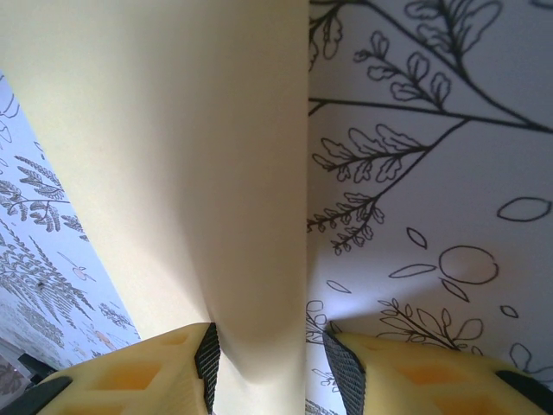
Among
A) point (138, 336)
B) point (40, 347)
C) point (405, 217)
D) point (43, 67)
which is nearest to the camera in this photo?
point (405, 217)

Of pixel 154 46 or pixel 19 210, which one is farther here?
pixel 19 210

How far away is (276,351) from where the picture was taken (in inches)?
3.88

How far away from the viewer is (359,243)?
6.6 cm

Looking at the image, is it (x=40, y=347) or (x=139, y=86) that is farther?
(x=40, y=347)

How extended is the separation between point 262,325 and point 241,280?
0.65 inches

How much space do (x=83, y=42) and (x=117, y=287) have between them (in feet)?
0.34

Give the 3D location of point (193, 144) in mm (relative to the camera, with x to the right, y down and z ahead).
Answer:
(-18, -13, 69)

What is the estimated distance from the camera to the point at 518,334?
0.200 ft

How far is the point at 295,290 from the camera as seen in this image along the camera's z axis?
0.08 metres

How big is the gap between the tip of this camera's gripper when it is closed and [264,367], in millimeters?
19

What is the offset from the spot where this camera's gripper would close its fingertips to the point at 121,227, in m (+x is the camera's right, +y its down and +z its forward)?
(-0.051, -0.029, 0.013)

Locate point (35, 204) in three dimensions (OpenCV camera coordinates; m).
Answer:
(-0.096, -0.001, 0.132)

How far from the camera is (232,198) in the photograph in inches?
2.83

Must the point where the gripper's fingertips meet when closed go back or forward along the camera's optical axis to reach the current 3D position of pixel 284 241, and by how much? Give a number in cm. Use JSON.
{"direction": "back", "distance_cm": 2.0}

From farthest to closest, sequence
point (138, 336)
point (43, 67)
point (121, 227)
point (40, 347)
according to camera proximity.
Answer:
point (40, 347) → point (138, 336) → point (121, 227) → point (43, 67)

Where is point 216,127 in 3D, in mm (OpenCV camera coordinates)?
(-12, -15, 64)

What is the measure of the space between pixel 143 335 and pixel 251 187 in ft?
0.41

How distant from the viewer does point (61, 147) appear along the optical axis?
9.7cm

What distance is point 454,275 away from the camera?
60mm

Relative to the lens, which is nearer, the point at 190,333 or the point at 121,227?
the point at 190,333

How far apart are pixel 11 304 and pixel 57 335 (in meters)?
0.05

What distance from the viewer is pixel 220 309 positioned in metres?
0.10

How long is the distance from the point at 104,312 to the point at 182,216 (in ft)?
0.40

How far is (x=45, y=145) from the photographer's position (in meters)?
0.10

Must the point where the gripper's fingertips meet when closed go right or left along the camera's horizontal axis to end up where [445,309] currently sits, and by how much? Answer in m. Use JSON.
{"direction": "right", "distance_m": 0.031}
